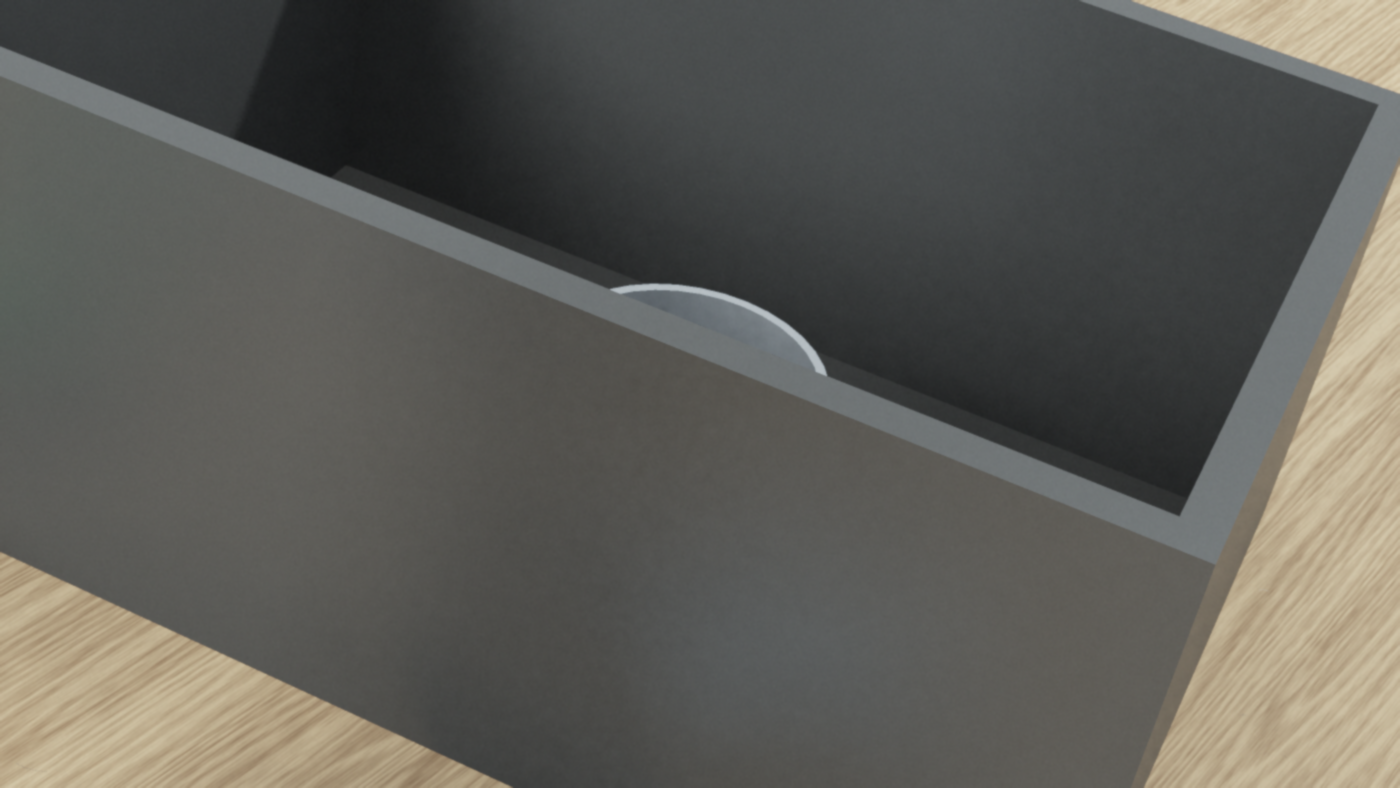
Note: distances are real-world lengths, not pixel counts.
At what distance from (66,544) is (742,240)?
273mm

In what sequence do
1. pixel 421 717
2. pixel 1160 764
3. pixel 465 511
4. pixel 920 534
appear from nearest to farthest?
pixel 920 534
pixel 465 511
pixel 421 717
pixel 1160 764

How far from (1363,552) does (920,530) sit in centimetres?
31.7

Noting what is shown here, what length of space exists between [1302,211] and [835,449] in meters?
0.26

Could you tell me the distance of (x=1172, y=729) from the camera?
767mm

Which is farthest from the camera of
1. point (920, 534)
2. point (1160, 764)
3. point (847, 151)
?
point (847, 151)

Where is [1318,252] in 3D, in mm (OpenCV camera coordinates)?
(172, -39, 679)

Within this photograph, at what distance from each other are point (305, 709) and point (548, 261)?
24.9cm

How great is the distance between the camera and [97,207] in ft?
2.15

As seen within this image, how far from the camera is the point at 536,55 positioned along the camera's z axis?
2.879 ft

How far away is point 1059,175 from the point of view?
81.4 cm

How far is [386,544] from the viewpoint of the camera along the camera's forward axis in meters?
0.67

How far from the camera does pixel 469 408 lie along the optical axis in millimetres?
635

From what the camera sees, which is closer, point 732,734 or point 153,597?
point 732,734

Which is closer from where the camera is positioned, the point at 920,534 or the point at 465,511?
the point at 920,534

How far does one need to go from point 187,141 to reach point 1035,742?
26.6 centimetres

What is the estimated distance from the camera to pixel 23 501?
2.396 ft

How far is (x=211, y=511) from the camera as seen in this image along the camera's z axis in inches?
27.46

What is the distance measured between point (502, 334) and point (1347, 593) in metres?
0.36

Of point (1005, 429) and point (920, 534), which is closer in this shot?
point (920, 534)

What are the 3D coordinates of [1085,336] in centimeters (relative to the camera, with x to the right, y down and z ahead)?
(13.3, -2.0, 84.1)

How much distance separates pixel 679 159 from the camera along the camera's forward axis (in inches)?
34.43

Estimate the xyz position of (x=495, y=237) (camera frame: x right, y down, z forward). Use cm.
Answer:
(-7.7, -5.9, 91.8)
